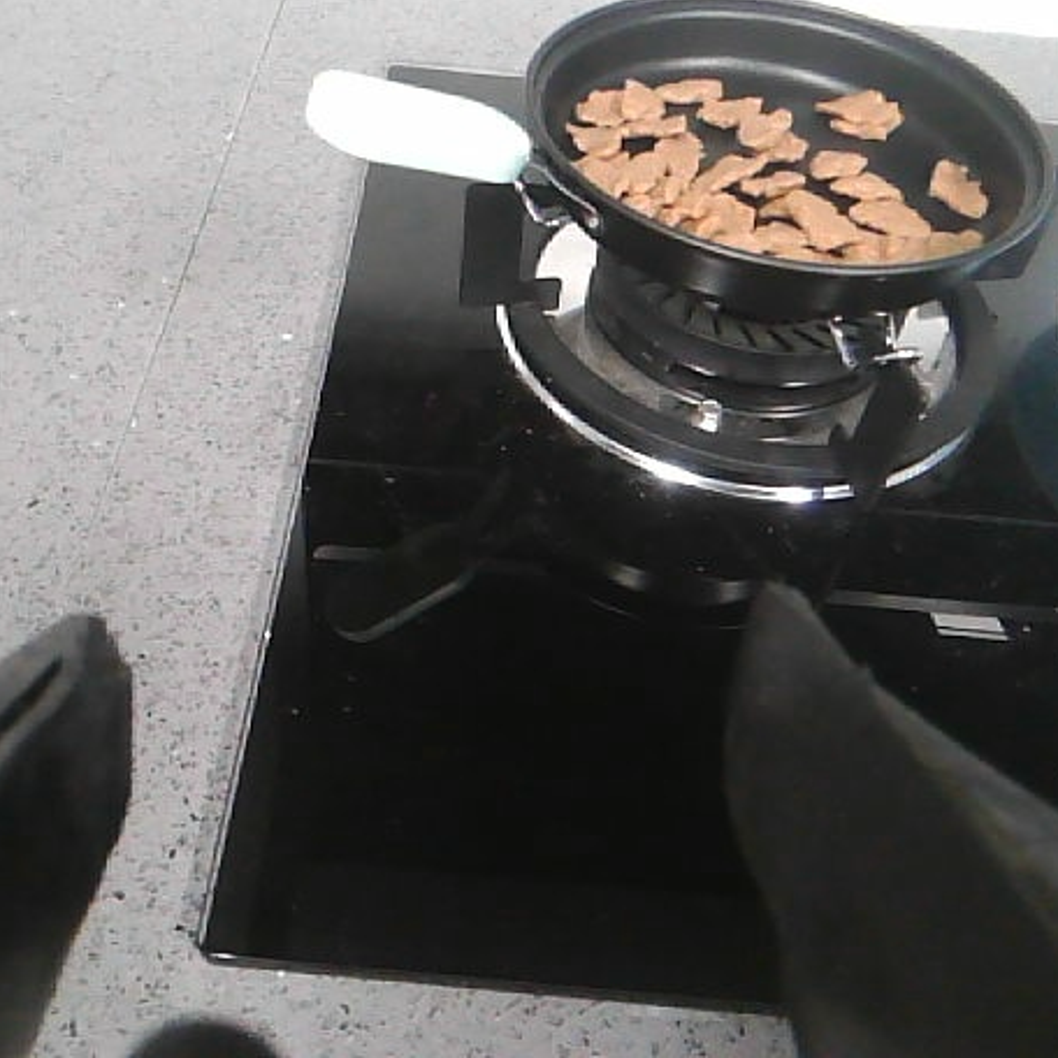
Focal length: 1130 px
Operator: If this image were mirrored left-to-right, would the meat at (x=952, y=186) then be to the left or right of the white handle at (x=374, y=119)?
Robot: left
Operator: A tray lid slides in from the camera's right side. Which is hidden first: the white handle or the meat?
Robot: the meat
